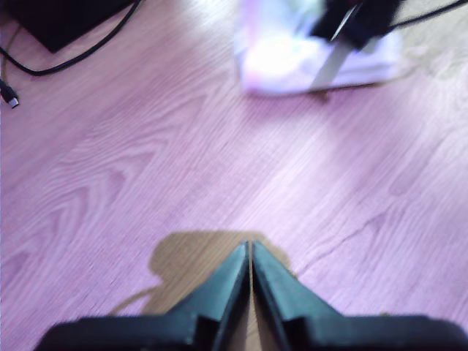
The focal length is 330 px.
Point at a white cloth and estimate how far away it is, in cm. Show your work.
Pixel: (281, 60)
Edges: (235, 47), (401, 47)
Size in pixels = 401 - 235 = 166 px
True size: about 15.9 cm
Distance = focal length * true size / size in pixels = 330 * 15.9 / 166 = 31.6 cm
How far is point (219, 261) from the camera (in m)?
0.23
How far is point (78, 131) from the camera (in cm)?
30.0
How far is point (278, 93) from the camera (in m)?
0.30
